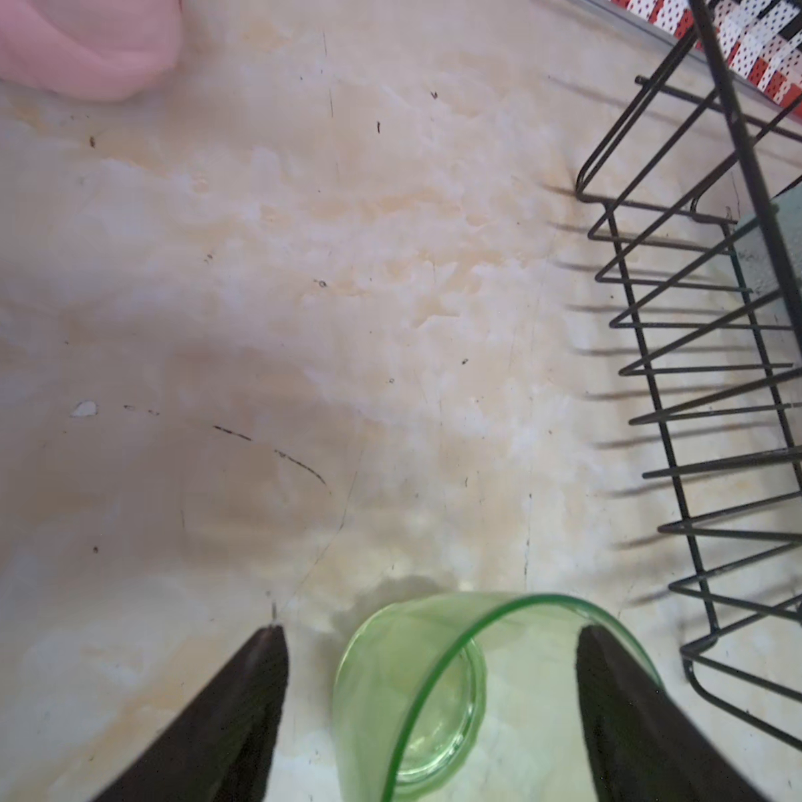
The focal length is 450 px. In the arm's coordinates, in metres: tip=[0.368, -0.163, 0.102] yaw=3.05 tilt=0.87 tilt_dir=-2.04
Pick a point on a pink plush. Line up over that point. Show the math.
Pink plush: pixel (81, 48)
Going straight down, the gripper lands at: (328, 614)
Gap right in the image ≈ -0.104 m
Gap up in the image ≈ 0.165 m
Image right, in the arm's axes = (cos(yaw), sin(yaw)) = (cos(3.05), sin(3.05)) = (-0.996, 0.091)
Image up, in the arm's axes = (-sin(yaw), cos(yaw)) = (-0.091, -0.996)
Move = gap right × image right + gap up × image up = -0.104 × (-0.996, 0.091) + 0.165 × (-0.091, -0.996) = (0.089, -0.174) m
Target = tip + move = (0.368, -0.163) + (0.089, -0.174) = (0.457, -0.337) m
Length of the move = √(0.089² + (-0.174)²) = 0.195 m
Lined up to begin with (within 0.02 m)? 0.195 ≥ 0.02, so no
